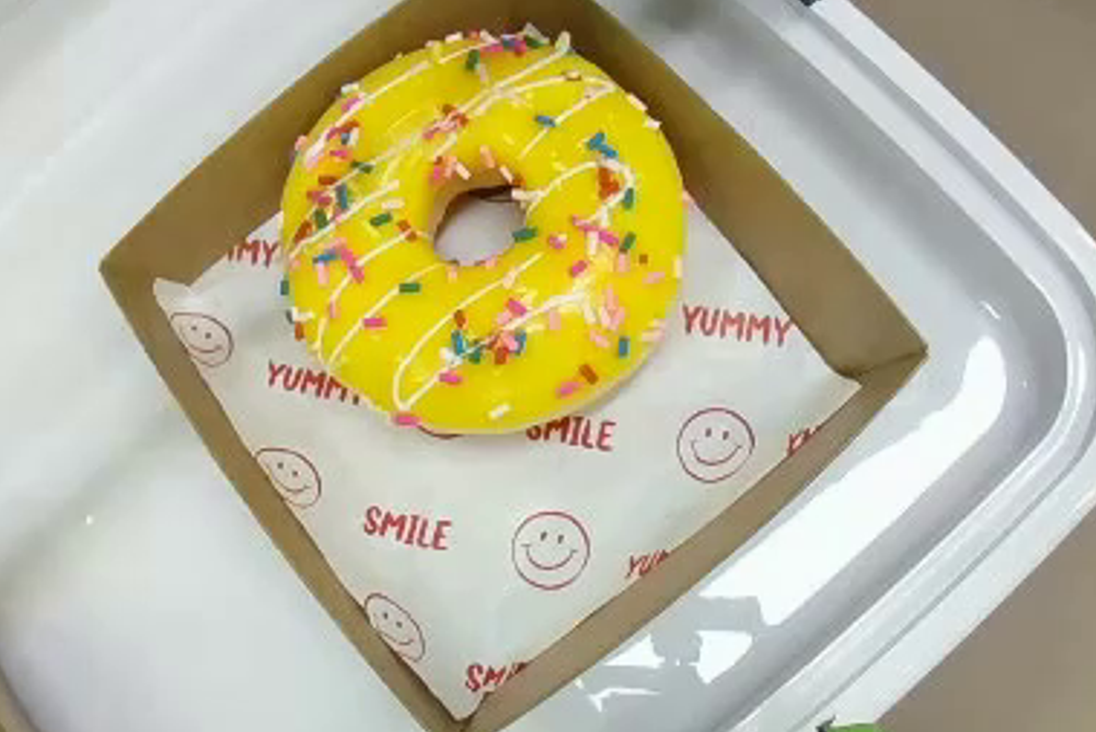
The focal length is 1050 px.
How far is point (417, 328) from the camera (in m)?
0.218
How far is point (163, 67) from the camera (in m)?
0.280
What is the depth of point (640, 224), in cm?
21.6
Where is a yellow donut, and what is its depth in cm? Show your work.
Position in the image: (495, 345)
Endpoints: (285, 242), (683, 222)
Size in pixels = √((683 - 285)² + (242 - 222)²) = 399 px
Actual size ≈ 8.7 cm
Depth = focal length × actual size / size in pixels = 1050 × 8.7 / 399 = 22.9 cm
